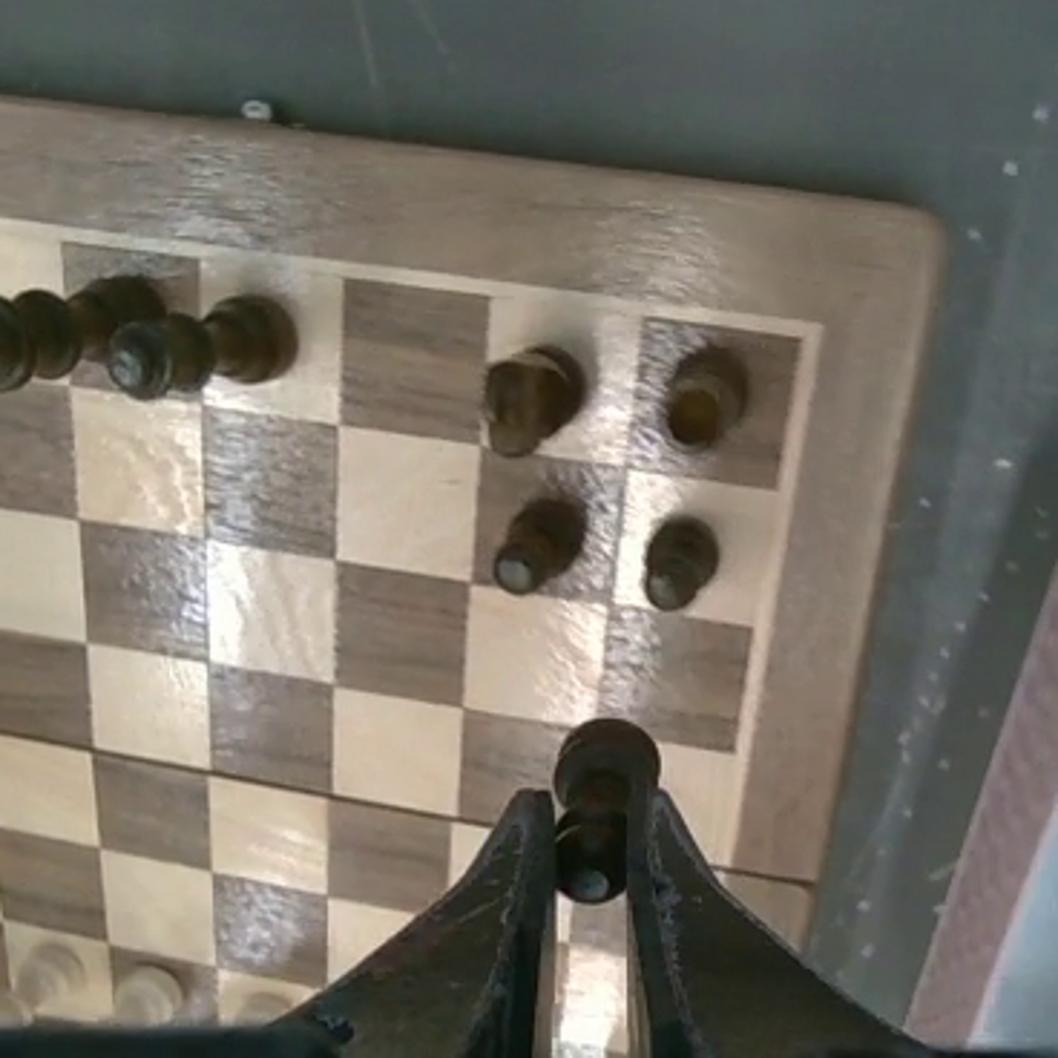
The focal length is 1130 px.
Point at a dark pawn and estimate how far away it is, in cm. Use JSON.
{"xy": [4, 343], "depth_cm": 18.9}
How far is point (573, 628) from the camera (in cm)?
24.3
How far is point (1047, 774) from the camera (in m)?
0.23
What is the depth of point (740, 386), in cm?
21.9
